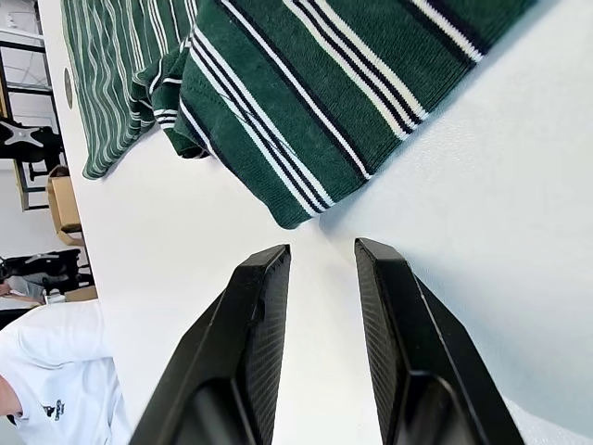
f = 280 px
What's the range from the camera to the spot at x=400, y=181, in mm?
It's roughly 92 millimeters from the lens.
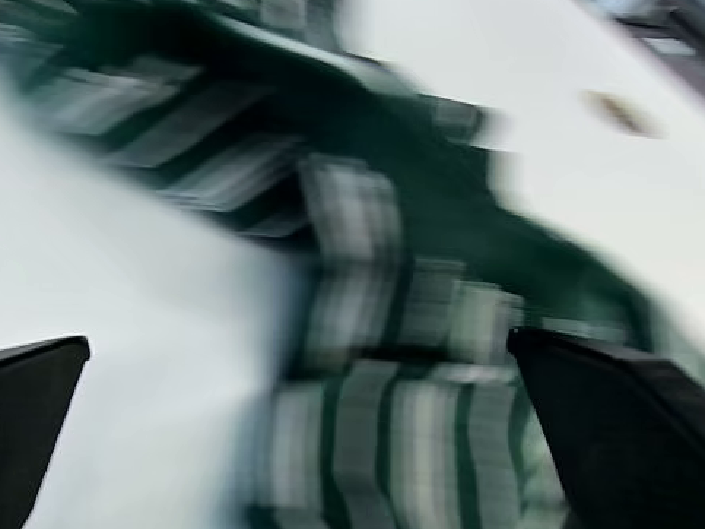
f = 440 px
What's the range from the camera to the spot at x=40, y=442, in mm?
It's roughly 77 millimeters from the lens.
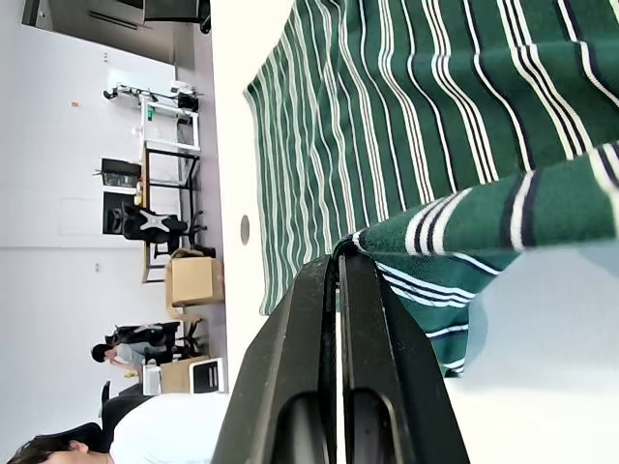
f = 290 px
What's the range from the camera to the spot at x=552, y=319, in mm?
It's roughly 140 millimeters from the lens.
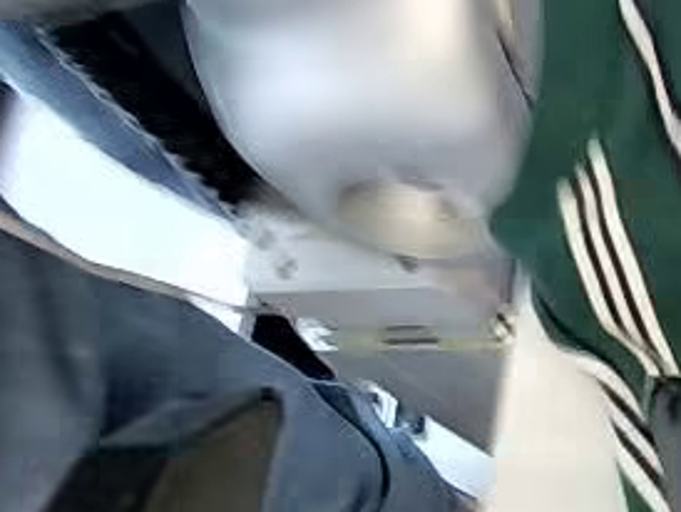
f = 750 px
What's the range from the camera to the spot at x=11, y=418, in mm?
It's roughly 272 millimeters from the lens.
